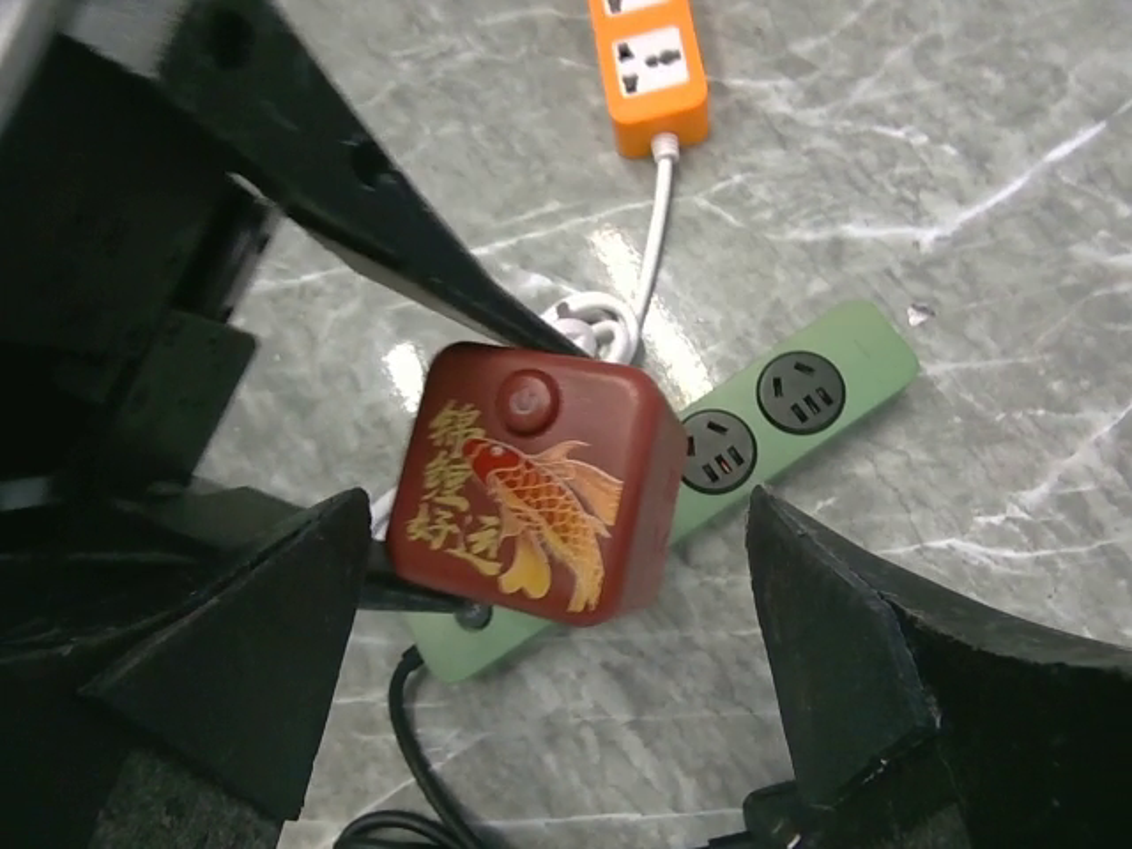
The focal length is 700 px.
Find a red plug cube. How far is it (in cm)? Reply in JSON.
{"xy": [540, 487], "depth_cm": 14.7}
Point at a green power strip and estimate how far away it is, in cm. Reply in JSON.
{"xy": [851, 336], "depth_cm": 29.8}
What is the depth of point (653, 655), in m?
0.314
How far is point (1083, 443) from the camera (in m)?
0.298
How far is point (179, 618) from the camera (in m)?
0.081
